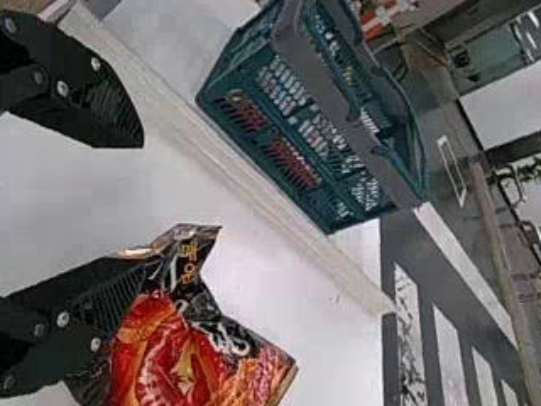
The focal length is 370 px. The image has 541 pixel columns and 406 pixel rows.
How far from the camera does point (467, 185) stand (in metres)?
6.588

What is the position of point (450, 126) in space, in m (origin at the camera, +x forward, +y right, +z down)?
(7.419, 3.630, -1.556)

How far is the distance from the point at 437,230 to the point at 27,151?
4288mm

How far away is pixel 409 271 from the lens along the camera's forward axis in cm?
299.5

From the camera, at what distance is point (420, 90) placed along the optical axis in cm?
623.0

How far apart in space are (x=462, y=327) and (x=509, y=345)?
2.140m

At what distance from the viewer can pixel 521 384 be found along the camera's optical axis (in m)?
4.841

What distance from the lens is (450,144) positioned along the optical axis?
6.636 m

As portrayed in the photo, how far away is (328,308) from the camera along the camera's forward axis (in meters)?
0.527

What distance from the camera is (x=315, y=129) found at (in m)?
0.448

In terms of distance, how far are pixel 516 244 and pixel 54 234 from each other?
8.849m

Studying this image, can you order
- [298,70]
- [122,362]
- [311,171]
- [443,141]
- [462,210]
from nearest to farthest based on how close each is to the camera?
[122,362] → [298,70] → [311,171] → [462,210] → [443,141]

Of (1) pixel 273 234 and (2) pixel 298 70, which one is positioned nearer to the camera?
(2) pixel 298 70

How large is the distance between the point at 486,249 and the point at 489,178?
2635 millimetres

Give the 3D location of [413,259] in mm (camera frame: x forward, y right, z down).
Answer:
(3159, 1222, 486)

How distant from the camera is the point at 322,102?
1.349 ft

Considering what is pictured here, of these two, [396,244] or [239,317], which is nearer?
[239,317]

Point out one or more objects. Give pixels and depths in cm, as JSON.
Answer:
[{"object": "red-black bag", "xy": [180, 356], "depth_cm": 26.3}]
